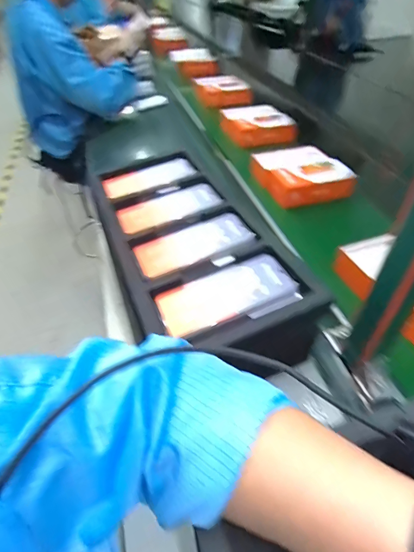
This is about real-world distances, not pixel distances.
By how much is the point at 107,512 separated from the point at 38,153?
155.3 cm

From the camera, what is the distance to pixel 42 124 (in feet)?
4.04

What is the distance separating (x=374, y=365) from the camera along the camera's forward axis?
1.598ft

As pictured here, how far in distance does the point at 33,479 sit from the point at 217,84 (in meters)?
1.53

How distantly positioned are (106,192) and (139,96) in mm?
978

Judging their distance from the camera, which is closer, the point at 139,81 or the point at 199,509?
the point at 199,509

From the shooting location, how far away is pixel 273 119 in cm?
114.4

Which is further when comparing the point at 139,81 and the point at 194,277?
the point at 139,81

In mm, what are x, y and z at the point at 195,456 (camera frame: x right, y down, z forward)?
(-7, 107, 198)

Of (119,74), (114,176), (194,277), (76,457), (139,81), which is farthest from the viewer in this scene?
(139,81)

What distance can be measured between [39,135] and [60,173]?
23.1 cm

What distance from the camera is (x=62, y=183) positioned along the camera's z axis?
1.57 meters

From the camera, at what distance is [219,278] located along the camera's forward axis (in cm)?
45.1

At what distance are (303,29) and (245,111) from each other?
1.61 meters

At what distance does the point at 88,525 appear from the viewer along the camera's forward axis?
21.0 cm

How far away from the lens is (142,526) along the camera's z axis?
14.58 inches

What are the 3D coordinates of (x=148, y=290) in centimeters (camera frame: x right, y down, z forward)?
(-7.8, 1.9, 44.3)

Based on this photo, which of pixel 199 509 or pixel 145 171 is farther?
pixel 145 171

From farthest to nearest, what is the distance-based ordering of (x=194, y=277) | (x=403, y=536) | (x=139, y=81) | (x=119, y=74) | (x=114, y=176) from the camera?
(x=139, y=81), (x=119, y=74), (x=114, y=176), (x=194, y=277), (x=403, y=536)

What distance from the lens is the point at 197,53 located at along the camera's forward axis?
1.75 meters

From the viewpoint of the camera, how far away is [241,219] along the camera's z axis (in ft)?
1.73

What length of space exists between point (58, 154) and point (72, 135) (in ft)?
0.55

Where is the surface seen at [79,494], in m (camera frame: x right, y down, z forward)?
(-0.077, 0.132, 0.204)
